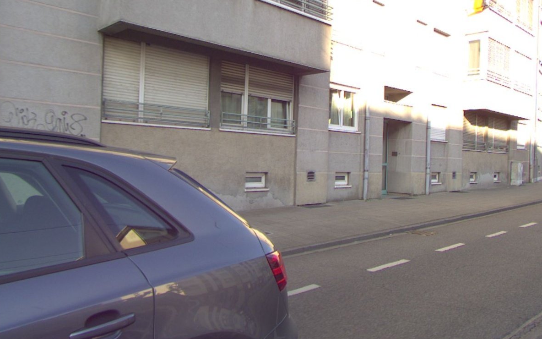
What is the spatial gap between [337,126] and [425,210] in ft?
10.8

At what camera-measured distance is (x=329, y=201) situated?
12732 millimetres

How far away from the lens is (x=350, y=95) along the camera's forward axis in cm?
1408

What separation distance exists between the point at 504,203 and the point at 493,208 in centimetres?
116

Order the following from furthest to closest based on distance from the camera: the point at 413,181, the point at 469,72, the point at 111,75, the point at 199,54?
the point at 469,72
the point at 413,181
the point at 199,54
the point at 111,75

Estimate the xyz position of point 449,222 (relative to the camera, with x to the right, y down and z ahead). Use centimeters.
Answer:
(400, 114, 1060)

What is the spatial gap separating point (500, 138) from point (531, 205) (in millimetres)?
8623

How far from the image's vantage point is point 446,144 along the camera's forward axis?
18.0 meters

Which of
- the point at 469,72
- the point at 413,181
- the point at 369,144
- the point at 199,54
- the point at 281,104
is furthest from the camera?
the point at 469,72

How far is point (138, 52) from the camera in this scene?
28.4 ft

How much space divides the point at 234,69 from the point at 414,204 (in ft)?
20.6

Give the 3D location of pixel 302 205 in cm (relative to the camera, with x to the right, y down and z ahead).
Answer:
(79, 87, 1167)

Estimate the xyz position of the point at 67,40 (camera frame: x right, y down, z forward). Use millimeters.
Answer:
(-3521, -2149, 7537)

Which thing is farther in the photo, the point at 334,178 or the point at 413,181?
the point at 413,181

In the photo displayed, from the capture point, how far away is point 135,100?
8566 millimetres

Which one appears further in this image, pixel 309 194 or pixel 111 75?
pixel 309 194

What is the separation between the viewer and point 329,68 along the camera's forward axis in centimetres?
1124

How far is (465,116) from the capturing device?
63.5 feet

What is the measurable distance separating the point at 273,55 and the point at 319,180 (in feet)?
13.2

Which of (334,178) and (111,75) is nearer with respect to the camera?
(111,75)

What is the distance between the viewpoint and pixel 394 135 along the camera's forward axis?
16.6 metres

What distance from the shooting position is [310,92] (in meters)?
12.1

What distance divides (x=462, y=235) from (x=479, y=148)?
12880 millimetres
